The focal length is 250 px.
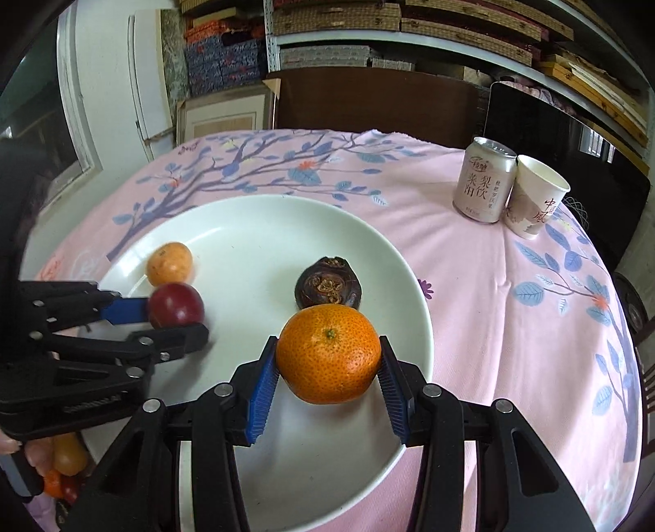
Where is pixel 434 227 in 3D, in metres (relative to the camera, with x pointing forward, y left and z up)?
(0.245, -0.110, 0.054)

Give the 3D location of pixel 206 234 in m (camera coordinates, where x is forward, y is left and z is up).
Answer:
(0.215, 0.116, 0.042)

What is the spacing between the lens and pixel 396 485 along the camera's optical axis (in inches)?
4.00

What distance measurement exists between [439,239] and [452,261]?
0.030 metres

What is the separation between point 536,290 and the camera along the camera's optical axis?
0.179m

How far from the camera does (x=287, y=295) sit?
0.183 meters

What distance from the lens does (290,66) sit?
82.5cm

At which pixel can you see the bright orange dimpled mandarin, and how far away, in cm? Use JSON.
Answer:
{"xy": [327, 354], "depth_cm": 9.9}

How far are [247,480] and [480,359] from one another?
16.6 cm

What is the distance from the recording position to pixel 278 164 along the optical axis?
0.356m

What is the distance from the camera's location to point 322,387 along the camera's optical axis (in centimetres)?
9.7

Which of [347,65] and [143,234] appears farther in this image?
[347,65]

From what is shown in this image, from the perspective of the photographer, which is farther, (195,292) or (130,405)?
(195,292)

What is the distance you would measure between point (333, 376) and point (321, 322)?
0.077 ft

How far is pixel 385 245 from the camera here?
0.176 metres

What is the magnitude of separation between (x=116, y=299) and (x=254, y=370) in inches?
4.69

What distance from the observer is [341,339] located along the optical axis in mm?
102

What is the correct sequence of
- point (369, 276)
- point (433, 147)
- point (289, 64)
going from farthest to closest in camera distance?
1. point (289, 64)
2. point (433, 147)
3. point (369, 276)
